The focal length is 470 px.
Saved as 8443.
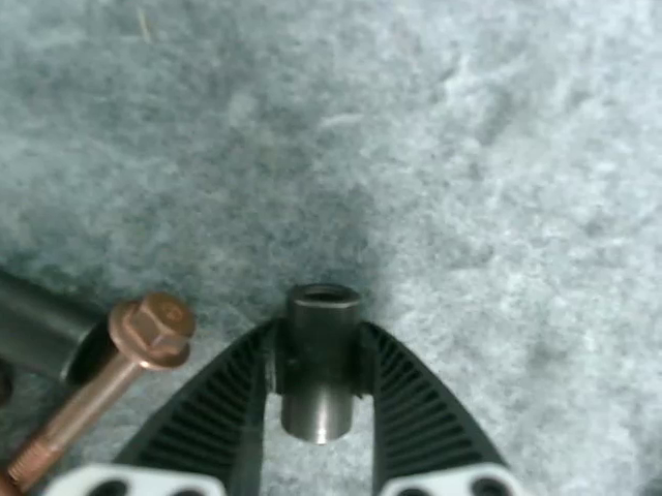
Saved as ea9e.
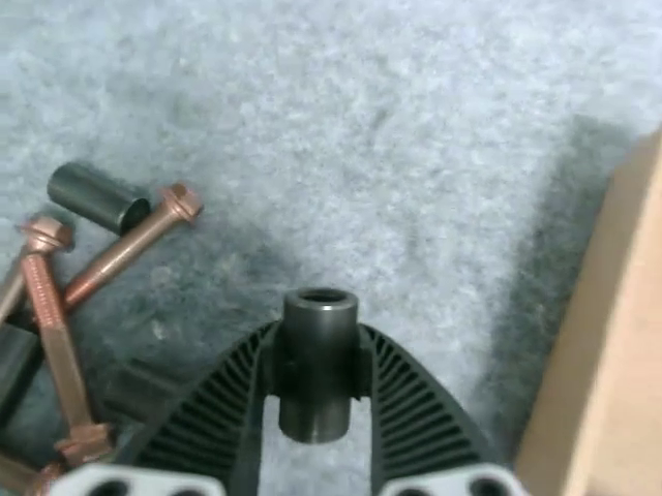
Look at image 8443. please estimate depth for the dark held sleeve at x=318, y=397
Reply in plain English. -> In camera coordinates, the dark held sleeve at x=318, y=397 has a depth of 0.108 m.
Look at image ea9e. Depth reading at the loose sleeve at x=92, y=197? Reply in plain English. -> By my estimate, the loose sleeve at x=92, y=197 is 0.177 m from the camera.
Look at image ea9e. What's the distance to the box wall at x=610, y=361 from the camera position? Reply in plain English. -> By my estimate, the box wall at x=610, y=361 is 0.141 m from the camera.
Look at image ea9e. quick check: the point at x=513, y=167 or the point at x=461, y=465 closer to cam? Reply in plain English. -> Out of the point at x=513, y=167 and the point at x=461, y=465, closest to the camera is the point at x=461, y=465.
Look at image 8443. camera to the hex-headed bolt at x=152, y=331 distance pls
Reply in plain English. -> The range from the camera to the hex-headed bolt at x=152, y=331 is 0.105 m.
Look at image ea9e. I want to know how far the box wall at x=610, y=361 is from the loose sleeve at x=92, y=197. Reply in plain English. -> The vector from the box wall at x=610, y=361 to the loose sleeve at x=92, y=197 has a length of 0.187 m.
